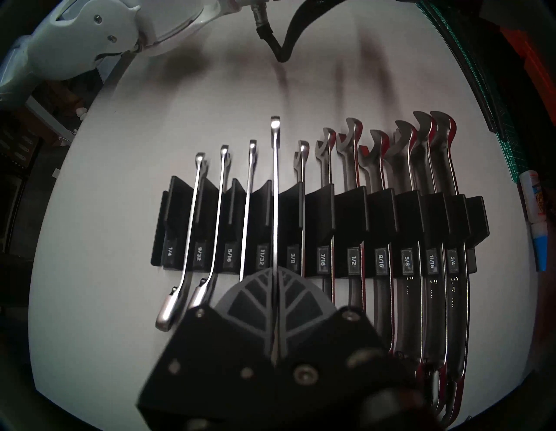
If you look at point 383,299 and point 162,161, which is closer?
point 383,299

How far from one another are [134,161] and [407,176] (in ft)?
0.709

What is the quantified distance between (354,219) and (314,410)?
99 mm

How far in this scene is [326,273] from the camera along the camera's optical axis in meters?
0.123

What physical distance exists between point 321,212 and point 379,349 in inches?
3.08

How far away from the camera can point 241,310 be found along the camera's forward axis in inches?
3.19

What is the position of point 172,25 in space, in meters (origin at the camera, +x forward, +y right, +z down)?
(0.128, -0.075, -0.139)

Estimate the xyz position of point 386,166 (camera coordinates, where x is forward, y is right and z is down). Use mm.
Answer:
(159, 87, -37)

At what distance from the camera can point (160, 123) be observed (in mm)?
177

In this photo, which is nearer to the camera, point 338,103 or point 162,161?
point 162,161

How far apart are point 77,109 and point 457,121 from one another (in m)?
1.815

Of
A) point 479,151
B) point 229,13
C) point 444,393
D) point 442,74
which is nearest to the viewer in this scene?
point 444,393

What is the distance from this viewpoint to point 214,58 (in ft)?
0.659

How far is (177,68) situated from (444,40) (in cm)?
37.9

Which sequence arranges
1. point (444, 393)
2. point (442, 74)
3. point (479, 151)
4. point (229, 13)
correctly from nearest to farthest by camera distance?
point (444, 393), point (229, 13), point (479, 151), point (442, 74)

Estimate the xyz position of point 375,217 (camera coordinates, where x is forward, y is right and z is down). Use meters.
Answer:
(0.125, 0.062, 0.002)

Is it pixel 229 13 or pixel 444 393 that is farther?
pixel 229 13

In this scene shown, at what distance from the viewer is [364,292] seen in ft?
0.410

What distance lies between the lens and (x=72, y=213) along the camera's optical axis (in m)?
0.152

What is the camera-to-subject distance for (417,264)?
0.125m

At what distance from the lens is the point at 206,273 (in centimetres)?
14.3

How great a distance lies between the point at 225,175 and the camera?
15.8 centimetres

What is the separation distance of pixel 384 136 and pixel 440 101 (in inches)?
5.13
